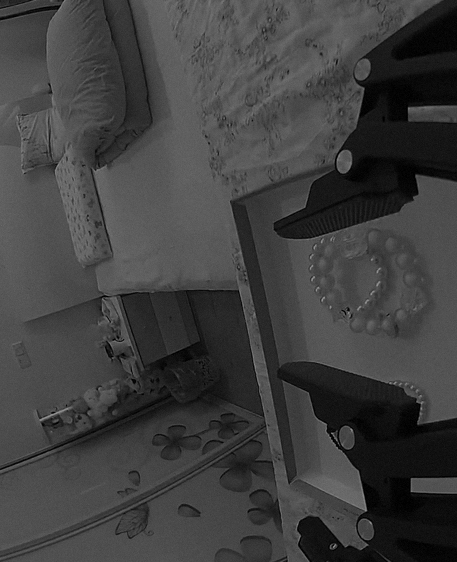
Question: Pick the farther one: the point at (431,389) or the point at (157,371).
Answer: The point at (157,371).

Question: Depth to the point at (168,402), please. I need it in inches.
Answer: Roughly 86.7 inches.

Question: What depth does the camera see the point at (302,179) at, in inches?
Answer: Roughly 9.0 inches.

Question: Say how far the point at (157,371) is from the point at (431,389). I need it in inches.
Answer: Roughly 77.5 inches.

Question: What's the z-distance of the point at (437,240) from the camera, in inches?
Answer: Roughly 6.9 inches.

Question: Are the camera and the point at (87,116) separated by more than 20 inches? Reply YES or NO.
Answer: YES.

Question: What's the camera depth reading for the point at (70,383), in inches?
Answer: Roughly 74.0 inches.

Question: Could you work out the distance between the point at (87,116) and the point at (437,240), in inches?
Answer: Roughly 40.7 inches.

